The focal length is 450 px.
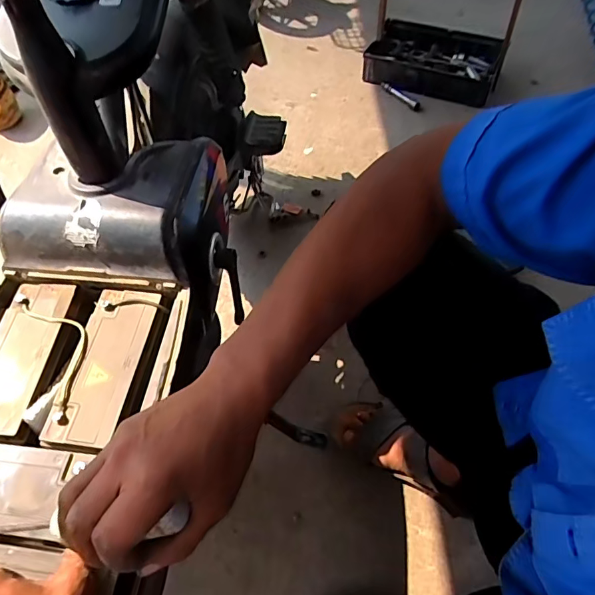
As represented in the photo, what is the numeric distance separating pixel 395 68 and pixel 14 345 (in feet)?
3.073

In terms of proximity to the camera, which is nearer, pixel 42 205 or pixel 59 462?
pixel 59 462

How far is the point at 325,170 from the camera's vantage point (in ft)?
3.336

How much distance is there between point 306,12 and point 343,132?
1.129 feet

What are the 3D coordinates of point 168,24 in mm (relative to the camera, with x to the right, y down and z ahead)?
(-173, -365, 597)

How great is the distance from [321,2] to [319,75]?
0.174 m

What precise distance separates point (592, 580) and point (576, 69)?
112.0cm

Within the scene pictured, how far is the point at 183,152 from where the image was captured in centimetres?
54.4

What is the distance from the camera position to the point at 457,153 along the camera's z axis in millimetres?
313

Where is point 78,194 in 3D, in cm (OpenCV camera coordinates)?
(-24.6, -11.5, 50.1)

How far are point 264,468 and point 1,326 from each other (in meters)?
0.416

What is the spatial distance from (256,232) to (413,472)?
0.543 meters

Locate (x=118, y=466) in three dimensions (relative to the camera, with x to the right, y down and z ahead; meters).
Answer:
(-0.105, 0.100, 0.263)

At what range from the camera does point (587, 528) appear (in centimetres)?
27.2

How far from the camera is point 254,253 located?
3.021 feet

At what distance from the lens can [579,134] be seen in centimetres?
25.0

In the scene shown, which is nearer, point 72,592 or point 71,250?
point 72,592

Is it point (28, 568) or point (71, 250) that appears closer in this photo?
point (28, 568)

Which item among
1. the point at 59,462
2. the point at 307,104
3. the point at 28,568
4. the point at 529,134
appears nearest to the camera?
the point at 529,134

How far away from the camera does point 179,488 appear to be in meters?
0.262

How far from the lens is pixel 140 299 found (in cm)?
50.2

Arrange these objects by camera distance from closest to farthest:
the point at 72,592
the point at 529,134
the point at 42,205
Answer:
the point at 529,134, the point at 72,592, the point at 42,205

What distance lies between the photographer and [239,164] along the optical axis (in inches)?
29.84
